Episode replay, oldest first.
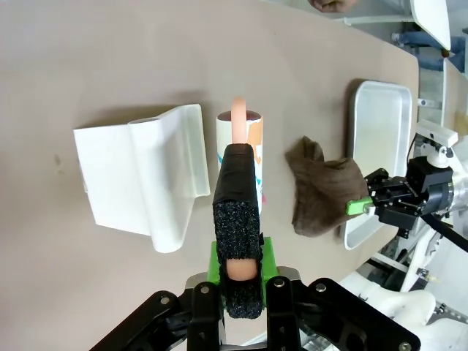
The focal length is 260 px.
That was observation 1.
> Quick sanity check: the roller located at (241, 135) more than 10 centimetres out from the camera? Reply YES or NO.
YES.
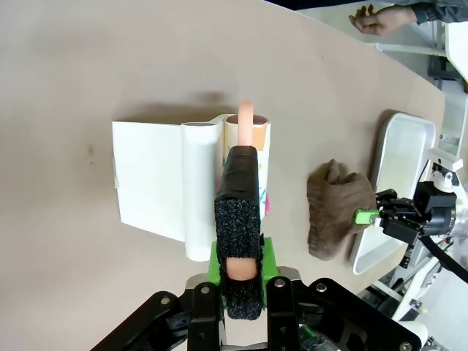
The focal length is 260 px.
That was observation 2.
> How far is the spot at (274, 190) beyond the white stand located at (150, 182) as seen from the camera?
Around 13.0 centimetres deeper.
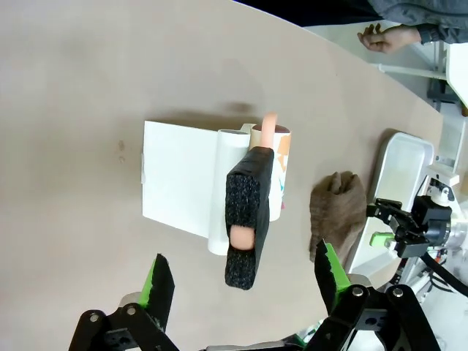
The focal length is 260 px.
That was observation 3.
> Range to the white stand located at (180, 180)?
Approximately 24.1 centimetres.
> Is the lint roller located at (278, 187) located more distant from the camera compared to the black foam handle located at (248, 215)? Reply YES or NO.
YES.
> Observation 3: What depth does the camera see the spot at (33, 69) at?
Approximately 16.6 centimetres.
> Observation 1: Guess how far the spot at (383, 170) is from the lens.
Close to 37.8 centimetres.
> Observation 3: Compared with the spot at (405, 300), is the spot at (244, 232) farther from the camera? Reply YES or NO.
YES.
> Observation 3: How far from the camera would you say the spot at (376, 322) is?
Around 9.1 centimetres.
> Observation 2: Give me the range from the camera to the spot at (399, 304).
The spot at (399, 304) sits about 175.8 centimetres away.
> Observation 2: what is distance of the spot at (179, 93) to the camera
I'd estimate 24.1 centimetres.
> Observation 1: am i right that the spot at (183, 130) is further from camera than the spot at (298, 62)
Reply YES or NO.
NO.
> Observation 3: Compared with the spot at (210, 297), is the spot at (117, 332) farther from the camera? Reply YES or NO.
NO.
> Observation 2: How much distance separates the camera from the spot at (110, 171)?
Looks like 23.3 centimetres.
